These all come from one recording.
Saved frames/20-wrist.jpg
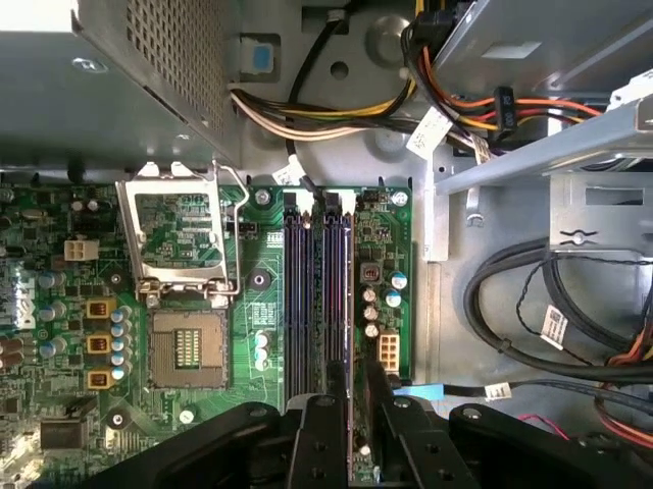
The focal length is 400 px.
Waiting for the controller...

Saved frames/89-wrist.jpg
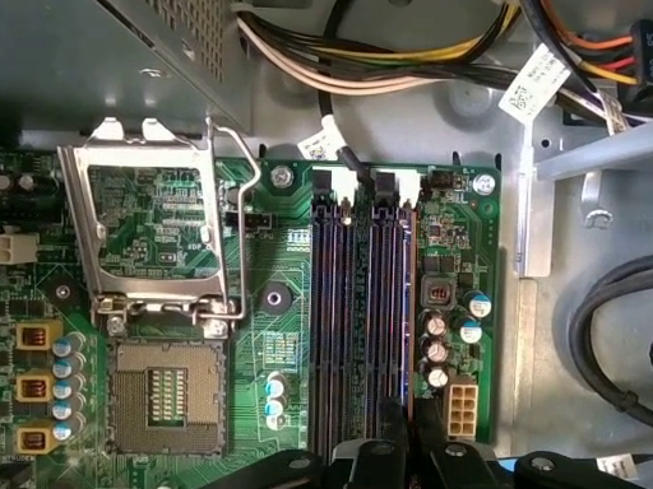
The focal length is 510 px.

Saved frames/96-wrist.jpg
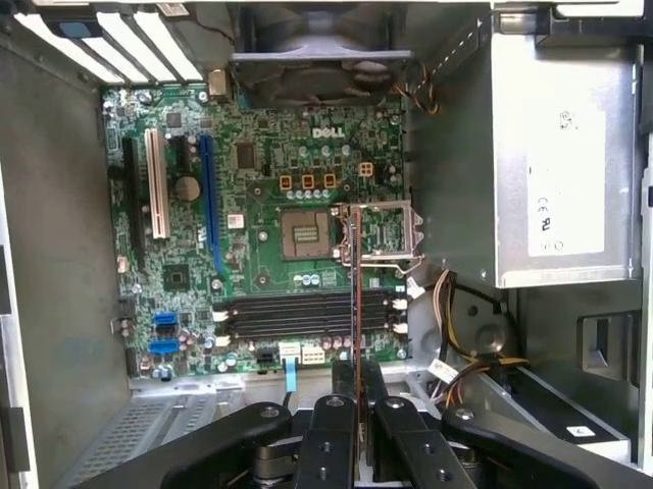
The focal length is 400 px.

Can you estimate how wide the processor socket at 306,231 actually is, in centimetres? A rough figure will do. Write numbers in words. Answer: Four centimetres
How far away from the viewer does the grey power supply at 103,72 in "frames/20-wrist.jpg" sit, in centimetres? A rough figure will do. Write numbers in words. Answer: Eight centimetres
